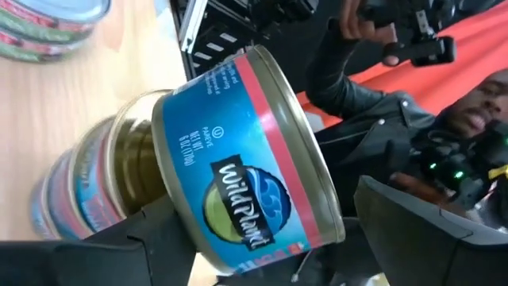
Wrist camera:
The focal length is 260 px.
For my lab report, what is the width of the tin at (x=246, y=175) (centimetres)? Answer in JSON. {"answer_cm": 4.6}
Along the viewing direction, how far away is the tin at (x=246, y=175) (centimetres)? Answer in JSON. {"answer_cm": 7.4}
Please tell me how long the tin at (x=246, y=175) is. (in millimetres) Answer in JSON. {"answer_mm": 68}
